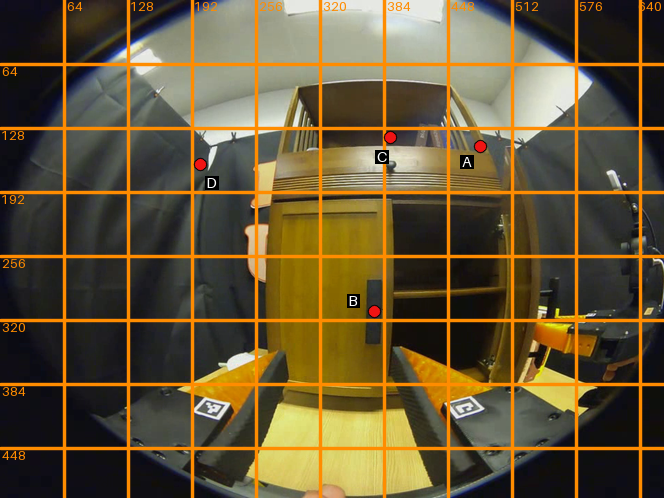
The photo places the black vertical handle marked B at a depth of 0.416 meters.
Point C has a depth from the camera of 0.891 meters.
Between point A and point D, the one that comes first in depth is point A.
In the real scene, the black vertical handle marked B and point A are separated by 0.563 meters, point to point.
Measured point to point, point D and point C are 1.105 meters apart.
